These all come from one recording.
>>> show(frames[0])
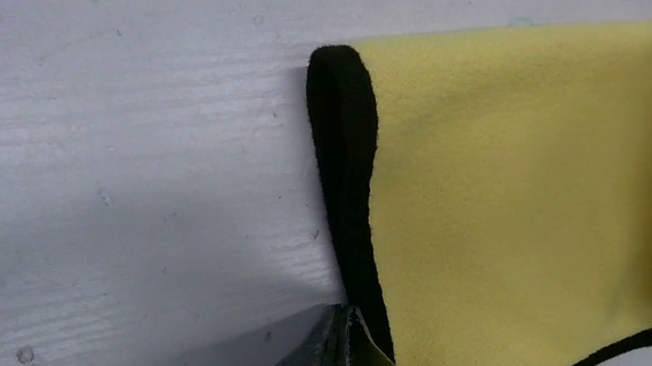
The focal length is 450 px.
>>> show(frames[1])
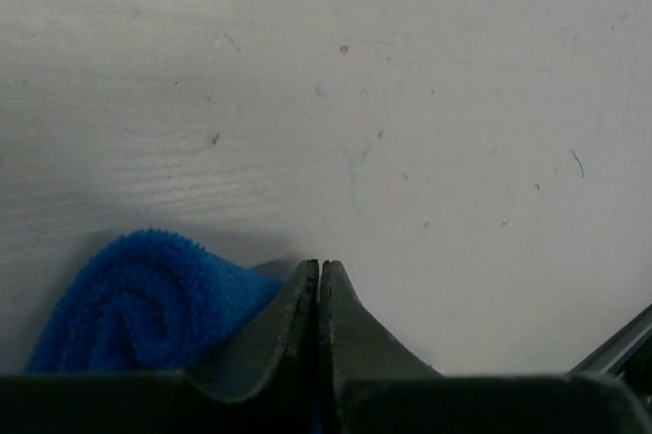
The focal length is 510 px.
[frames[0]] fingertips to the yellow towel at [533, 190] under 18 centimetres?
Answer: yep
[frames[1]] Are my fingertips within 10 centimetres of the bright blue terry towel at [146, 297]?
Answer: yep
